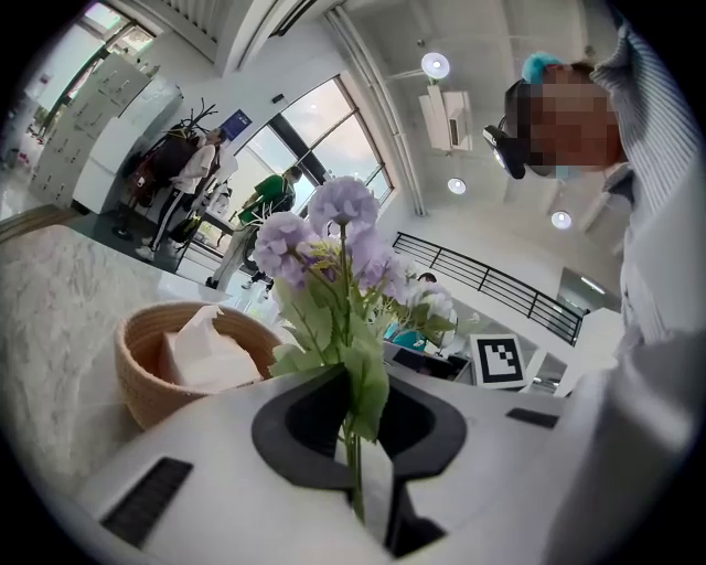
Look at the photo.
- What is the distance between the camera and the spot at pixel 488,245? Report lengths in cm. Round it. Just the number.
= 405
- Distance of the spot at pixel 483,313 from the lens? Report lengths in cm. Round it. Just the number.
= 360
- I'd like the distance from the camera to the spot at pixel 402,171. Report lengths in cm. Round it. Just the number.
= 434
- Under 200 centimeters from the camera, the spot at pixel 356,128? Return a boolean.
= False
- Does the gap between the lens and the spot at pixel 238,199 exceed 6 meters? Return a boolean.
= False
